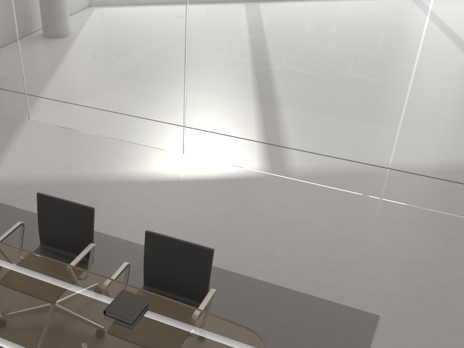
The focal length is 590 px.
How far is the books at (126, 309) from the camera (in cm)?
296.6
